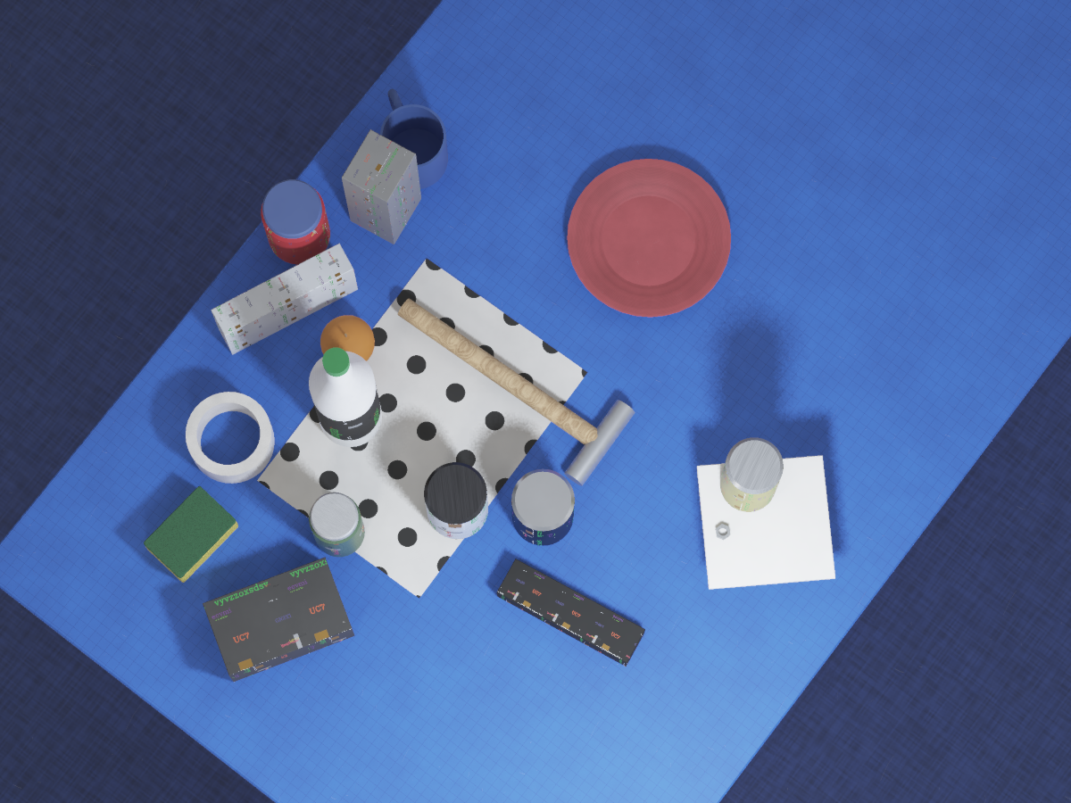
(1) Give the depth of the plate located at [649, 237] relative to the camera. I need it in cm. A rough figure will do.
Solution: 397
(2) distance from camera to the spot at [228, 524], in cm? A rough figure will do.
Solution: 385
(3) How far off is the box located at [278, 619] from whoever took this picture, in cm? A rough figure will do.
Solution: 381
(4) What is the depth value of the jar located at [336, 525], in cm? A rough figure will do.
Solution: 377
(5) From this vantage point, how far off is the can located at [751, 474], in cm? A rough figure will do.
Solution: 369
(6) Tell me the distance between the camera and the spot at [232, 308]. I need it in cm. A rough figure will do.
Solution: 385
(7) How far back from the lens is the spot at [365, 207], in cm? A rough figure will do.
Solution: 386
(8) Is the gap between the camera and the spot at [436, 731] smaller than 200cm?
Solution: no
